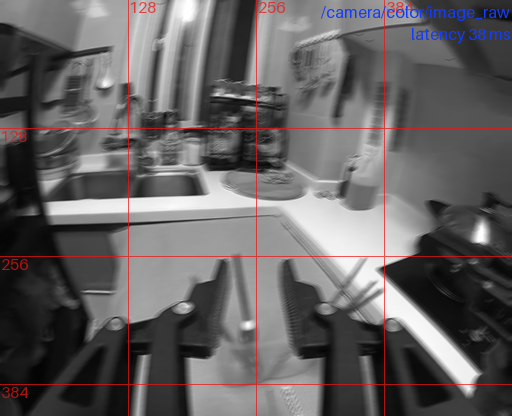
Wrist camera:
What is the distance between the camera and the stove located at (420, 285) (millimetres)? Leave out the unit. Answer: 426
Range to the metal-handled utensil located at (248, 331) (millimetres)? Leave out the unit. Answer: 187
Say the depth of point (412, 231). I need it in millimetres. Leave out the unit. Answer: 710
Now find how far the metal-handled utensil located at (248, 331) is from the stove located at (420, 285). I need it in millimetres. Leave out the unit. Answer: 489
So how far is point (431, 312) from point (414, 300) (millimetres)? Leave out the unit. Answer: 56
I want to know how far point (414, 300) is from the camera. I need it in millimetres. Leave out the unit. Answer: 384
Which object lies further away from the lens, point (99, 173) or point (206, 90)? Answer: point (206, 90)
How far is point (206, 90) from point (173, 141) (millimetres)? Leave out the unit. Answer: 367
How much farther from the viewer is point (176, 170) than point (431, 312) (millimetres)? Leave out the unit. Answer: 685
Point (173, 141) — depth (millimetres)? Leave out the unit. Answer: 1032
